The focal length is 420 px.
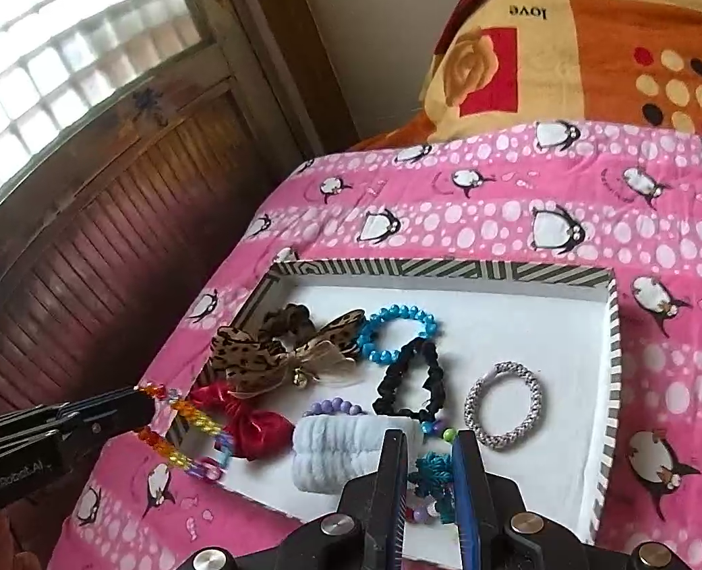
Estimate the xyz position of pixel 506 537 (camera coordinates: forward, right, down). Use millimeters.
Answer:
(67, 30, 50)

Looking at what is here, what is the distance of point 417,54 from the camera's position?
71.0 cm

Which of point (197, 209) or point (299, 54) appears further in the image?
point (299, 54)

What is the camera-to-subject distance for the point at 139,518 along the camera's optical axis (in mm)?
306

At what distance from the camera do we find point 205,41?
606 mm

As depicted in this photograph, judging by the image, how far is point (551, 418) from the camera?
0.784ft

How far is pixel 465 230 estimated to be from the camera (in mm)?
403

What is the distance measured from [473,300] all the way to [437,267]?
0.133 feet

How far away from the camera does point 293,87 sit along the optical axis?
0.762 meters

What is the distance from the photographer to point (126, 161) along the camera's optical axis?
1.735 feet

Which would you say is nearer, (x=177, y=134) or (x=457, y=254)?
(x=457, y=254)

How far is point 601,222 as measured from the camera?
33.3 centimetres

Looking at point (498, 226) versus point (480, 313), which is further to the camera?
point (498, 226)

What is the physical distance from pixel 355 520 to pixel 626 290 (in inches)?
12.17

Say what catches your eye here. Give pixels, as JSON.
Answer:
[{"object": "teal knotted cord bracelet", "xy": [432, 470]}]

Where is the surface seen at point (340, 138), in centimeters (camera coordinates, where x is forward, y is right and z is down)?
(87.8, -3.2, -32.3)

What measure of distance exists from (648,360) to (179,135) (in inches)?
26.87

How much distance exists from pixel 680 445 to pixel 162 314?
66.9 centimetres
